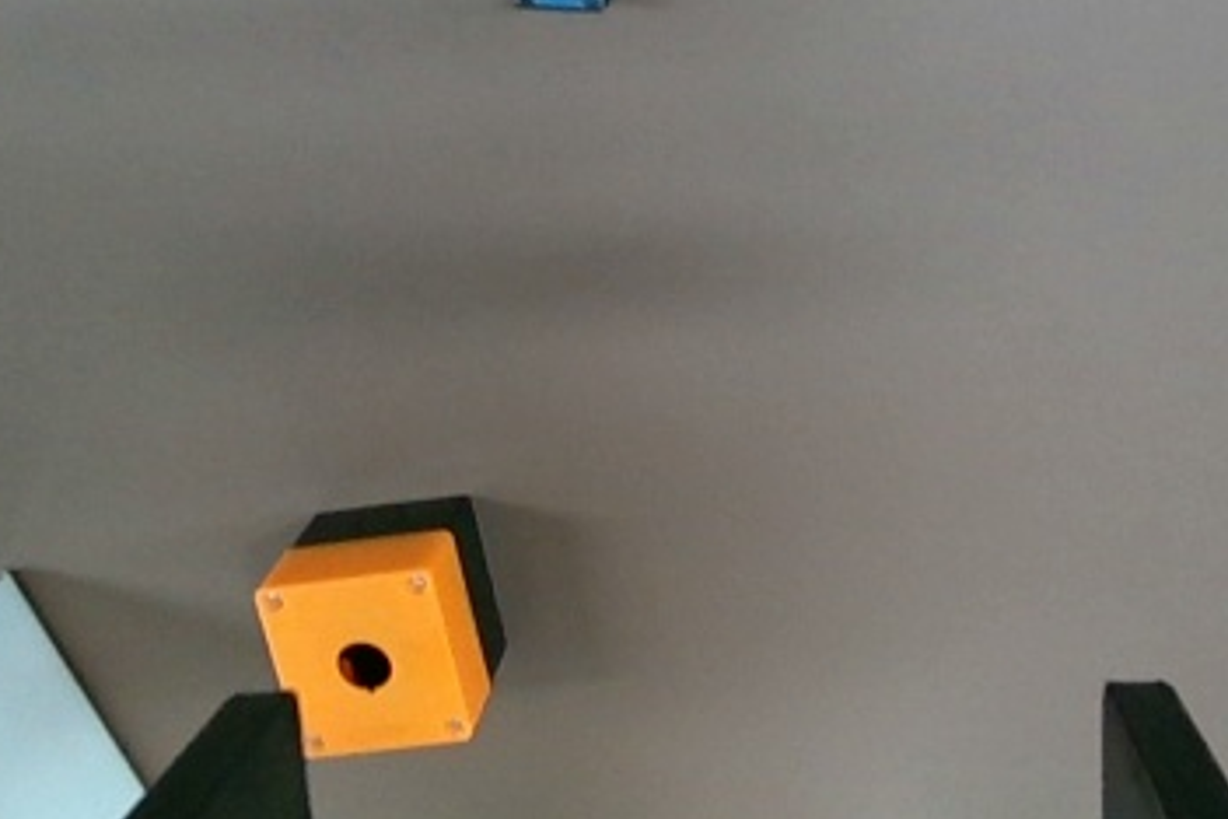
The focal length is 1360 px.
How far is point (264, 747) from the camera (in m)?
0.138
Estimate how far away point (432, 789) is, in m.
0.624
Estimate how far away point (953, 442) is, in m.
0.568
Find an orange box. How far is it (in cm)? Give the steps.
Pixel: (379, 614)
Edges: (365, 508), (395, 747)
Apparent size = sqrt((395 - 365)**2 + (747 - 508)**2) = 241 px
Physical size ~ 9.8 cm
Distance = focal length * physical size / apparent size = 1360 * 9.8 / 241 = 55.3 cm
